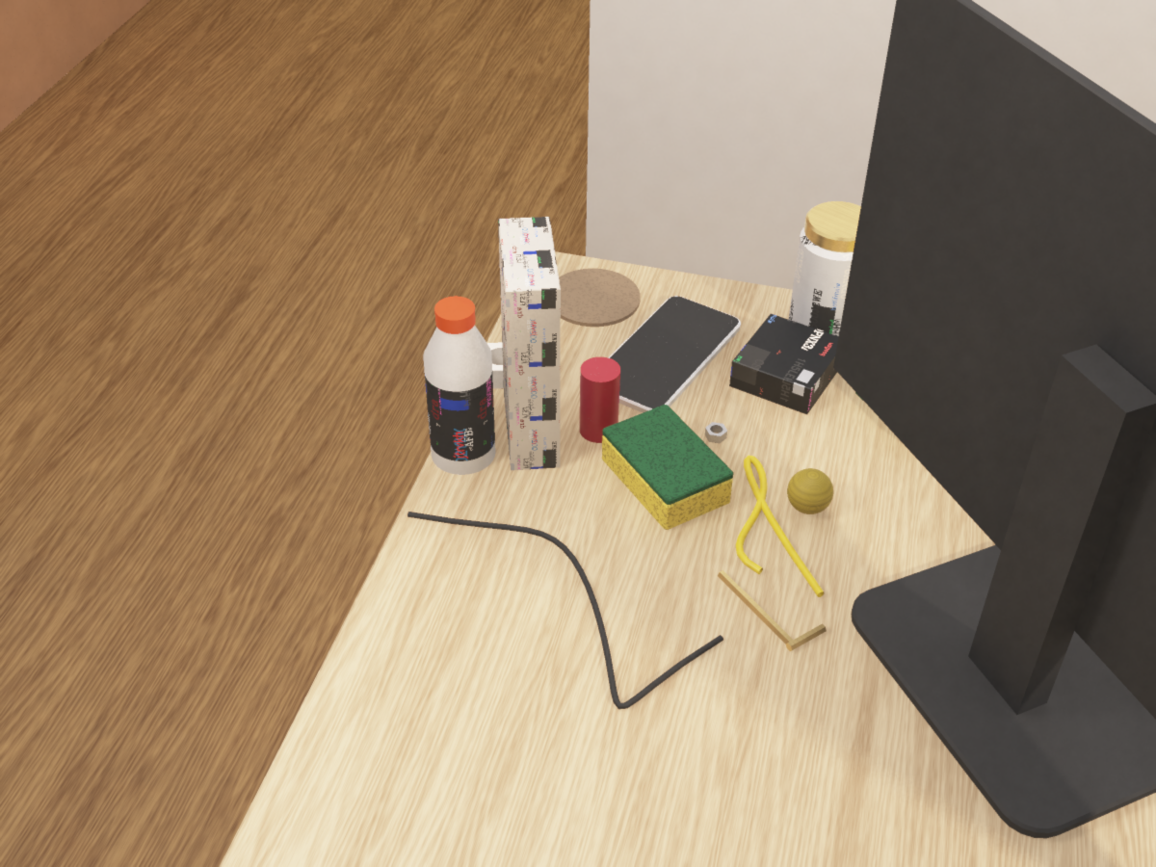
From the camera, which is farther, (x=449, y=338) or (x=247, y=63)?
(x=247, y=63)

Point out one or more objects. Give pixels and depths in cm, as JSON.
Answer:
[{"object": "nut", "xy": [716, 429], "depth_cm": 116.3}]

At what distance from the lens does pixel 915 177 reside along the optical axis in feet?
3.04

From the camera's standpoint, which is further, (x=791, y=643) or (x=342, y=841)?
(x=791, y=643)

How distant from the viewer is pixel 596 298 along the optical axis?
4.257 ft

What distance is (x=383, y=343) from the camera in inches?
107.31

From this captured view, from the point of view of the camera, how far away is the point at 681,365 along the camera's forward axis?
3.996 ft

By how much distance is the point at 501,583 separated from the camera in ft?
3.40

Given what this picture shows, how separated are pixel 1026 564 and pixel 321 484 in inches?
67.33

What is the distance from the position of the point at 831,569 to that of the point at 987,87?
0.38 m

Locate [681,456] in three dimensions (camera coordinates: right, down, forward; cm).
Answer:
(8.1, 1.8, 109.3)

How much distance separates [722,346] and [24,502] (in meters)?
1.58

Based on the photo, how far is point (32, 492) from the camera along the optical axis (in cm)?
240.5

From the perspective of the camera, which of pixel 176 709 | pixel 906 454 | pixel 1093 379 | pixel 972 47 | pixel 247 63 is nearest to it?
pixel 1093 379

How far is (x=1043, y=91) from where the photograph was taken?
0.79 meters

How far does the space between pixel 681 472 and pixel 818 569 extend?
0.13 metres

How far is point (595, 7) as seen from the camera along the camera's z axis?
1.46 meters

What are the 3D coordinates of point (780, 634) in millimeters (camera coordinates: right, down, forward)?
(145, 144, 996)
